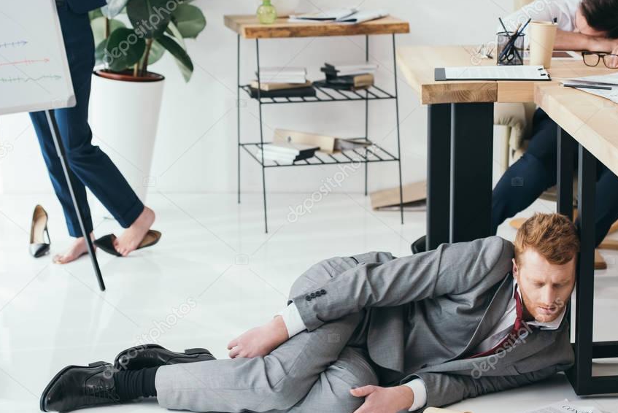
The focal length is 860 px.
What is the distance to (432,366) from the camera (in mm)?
1941

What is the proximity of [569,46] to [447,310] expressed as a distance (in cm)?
99

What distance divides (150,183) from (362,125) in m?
0.96

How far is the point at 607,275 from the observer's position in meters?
2.77

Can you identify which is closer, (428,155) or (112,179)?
(428,155)

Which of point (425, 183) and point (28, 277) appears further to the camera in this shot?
point (425, 183)

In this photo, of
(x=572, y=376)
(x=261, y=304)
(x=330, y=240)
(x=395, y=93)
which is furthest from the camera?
(x=395, y=93)

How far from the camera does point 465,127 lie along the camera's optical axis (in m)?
2.08

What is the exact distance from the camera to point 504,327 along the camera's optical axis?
191cm

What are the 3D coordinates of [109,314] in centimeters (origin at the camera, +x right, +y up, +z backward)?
(-58, -32, -249)

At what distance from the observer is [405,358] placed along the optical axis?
6.49 ft

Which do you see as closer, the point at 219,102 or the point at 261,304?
the point at 261,304

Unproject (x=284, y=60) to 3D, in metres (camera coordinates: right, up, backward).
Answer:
(-0.11, 0.62, -3.66)

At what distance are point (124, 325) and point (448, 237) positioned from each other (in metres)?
0.94

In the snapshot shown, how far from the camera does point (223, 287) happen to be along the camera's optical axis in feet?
8.85

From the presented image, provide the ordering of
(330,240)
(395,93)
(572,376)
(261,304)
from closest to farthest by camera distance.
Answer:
(572,376), (261,304), (330,240), (395,93)

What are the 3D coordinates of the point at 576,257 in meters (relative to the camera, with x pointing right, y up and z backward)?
(0.59, -0.11, -1.90)

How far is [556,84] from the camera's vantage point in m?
2.00

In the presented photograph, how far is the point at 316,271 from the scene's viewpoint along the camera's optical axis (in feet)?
6.59

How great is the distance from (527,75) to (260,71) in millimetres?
1500

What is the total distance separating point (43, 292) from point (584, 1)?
1838 millimetres

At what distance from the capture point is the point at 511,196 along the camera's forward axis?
257 centimetres

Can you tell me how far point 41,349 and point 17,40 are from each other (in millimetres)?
839
